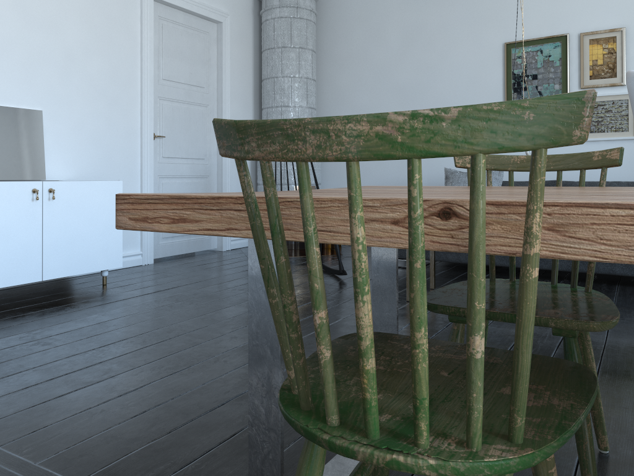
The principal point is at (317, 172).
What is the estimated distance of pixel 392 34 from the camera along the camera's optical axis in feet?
19.0

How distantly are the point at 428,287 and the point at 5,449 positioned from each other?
2.73 metres

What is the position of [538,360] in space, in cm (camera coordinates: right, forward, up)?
(37, 90, -31)

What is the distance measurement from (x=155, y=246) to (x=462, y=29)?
3.61 meters

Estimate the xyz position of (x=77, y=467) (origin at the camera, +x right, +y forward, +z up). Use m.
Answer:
(-0.62, 1.41, -0.76)

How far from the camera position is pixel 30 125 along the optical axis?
3851 millimetres

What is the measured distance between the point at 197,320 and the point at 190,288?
0.88 meters

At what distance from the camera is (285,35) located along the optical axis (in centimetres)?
579

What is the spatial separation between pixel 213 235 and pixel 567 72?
4829 mm

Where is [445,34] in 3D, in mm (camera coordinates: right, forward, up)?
(1297, 5503, 1397)

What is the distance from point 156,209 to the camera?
90cm

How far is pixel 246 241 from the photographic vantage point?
5920 millimetres

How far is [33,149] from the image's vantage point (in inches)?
152

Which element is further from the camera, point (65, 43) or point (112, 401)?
point (65, 43)

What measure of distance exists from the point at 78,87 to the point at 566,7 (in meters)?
4.24

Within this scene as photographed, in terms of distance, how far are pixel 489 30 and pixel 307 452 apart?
5146 millimetres

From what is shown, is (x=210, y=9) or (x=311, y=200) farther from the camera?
(x=210, y=9)

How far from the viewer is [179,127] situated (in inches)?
204

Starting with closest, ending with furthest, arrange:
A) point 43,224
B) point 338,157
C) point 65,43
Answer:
1. point 338,157
2. point 43,224
3. point 65,43

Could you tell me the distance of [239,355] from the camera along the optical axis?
2.29 meters

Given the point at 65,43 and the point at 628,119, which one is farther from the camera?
the point at 628,119

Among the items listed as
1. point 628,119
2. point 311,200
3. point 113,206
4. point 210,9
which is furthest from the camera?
point 210,9

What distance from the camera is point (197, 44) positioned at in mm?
5402
